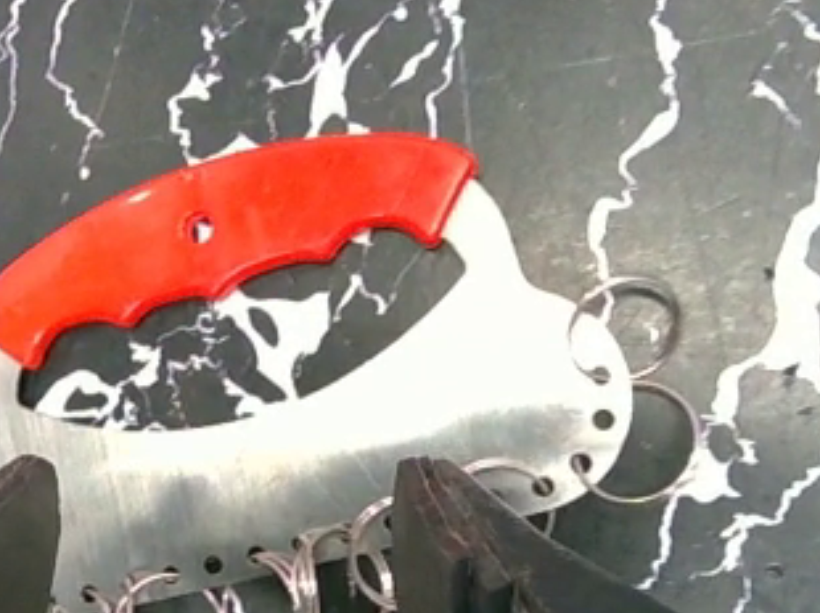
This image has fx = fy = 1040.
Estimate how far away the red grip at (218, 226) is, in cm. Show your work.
Actual size ≈ 2.7 cm
Edges: (199, 164), (236, 283)
Size in the image = sqrt((236 - 199)^2 + (283 - 164)^2) = 125 px
Depth = focal length * actual size / size in the image = 1040 * 2.7 / 125 = 22.5 cm
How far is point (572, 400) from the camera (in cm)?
20.4
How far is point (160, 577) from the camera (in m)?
0.223
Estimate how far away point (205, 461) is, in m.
0.223
